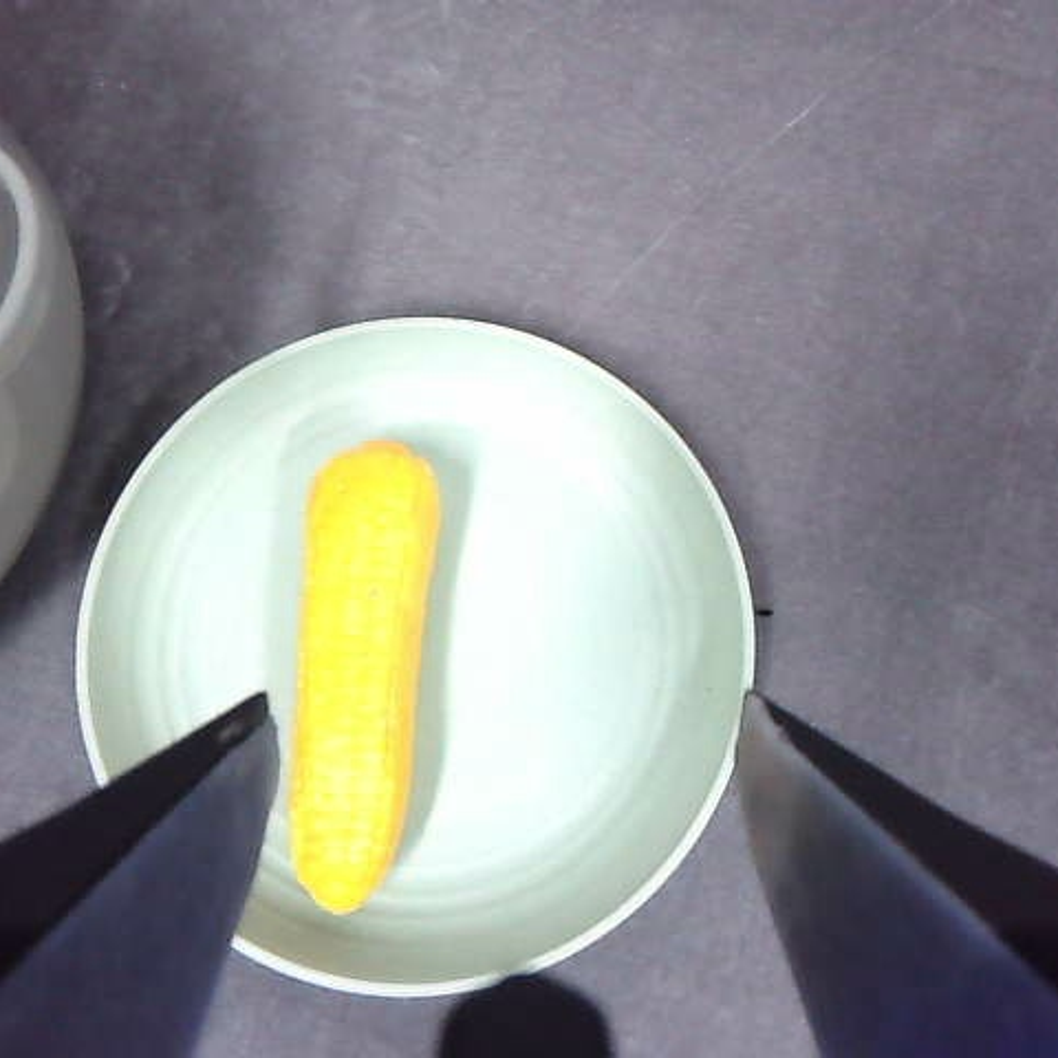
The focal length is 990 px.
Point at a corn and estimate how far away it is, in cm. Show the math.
Position in the image: (371, 516)
Endpoints: (349, 912), (377, 441)
Span in the image = √((377 - 349)² + (912 - 441)²) = 472 px
Physical span ≈ 13.4 cm
Depth = focal length · physical span / span in the image = 990 · 13.4 / 472 = 28.1 cm
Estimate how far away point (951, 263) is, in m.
0.35
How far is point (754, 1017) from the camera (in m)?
0.30
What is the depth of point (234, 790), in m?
0.11
